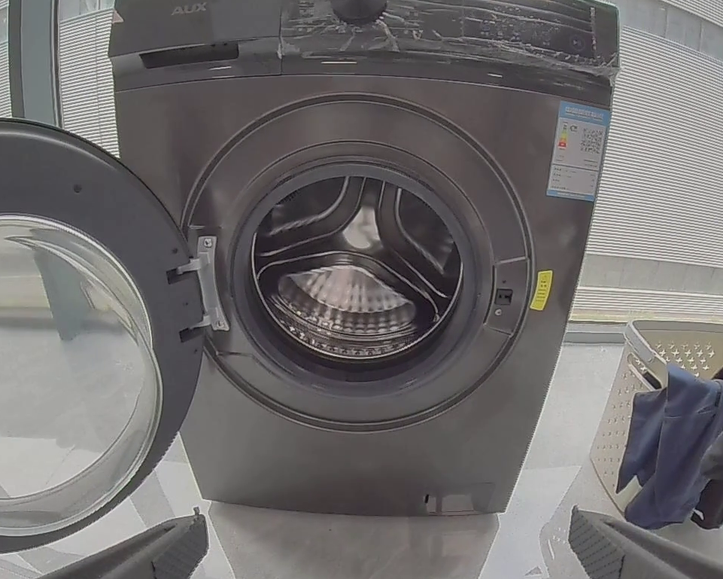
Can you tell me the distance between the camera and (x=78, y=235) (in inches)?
13.27

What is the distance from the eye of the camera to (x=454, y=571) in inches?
22.42

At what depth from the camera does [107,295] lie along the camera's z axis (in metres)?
0.336

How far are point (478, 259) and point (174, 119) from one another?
1.332 ft

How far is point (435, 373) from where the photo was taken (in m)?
0.541

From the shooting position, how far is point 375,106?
412mm

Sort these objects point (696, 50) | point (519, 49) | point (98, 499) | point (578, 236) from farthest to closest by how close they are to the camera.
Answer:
point (696, 50) > point (578, 236) > point (519, 49) > point (98, 499)

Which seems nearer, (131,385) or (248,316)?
(131,385)

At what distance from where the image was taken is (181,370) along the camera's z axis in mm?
468

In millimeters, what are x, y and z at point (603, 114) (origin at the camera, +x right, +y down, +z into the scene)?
(280, -212, 394)

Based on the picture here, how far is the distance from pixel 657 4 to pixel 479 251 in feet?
4.350

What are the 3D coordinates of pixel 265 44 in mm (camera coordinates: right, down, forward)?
(-103, -263, 379)

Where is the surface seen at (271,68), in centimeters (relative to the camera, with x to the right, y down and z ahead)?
(-9.8, -24.1, 39.5)

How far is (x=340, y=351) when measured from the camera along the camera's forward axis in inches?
25.43

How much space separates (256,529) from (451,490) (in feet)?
1.233

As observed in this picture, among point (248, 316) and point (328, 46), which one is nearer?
point (328, 46)

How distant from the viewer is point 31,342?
0.965 ft

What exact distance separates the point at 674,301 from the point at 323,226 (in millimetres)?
1540

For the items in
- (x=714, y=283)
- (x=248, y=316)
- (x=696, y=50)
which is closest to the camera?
(x=248, y=316)

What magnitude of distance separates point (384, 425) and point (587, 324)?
1.151m

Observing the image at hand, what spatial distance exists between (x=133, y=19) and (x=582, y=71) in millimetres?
512

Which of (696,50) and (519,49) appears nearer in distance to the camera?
(519,49)

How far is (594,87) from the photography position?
38.0 centimetres
